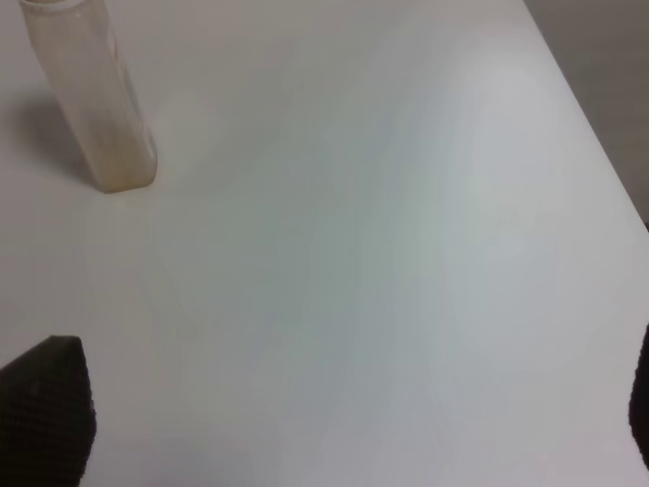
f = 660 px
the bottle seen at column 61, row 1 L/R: Left.
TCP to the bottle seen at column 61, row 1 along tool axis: 277 mm.
